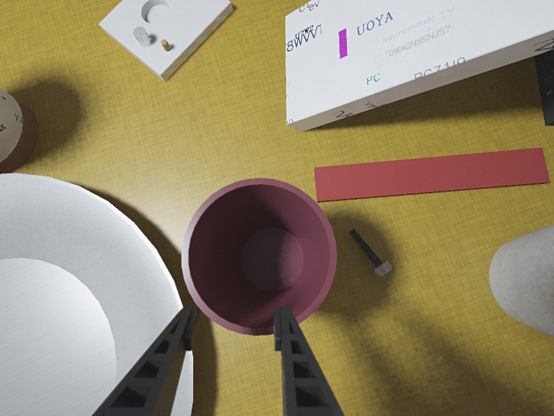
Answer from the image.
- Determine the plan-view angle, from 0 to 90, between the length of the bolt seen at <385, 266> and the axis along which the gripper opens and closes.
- 52 degrees
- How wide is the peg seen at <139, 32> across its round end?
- 9 millimeters
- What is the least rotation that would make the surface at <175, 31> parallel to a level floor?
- 0 degrees
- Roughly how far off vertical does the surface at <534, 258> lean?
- 7 degrees
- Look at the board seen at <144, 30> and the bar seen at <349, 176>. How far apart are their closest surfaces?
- 132 millimeters
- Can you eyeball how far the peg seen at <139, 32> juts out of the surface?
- 11 millimeters
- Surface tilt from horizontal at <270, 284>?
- 0 degrees
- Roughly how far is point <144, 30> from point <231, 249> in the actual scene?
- 172 millimeters
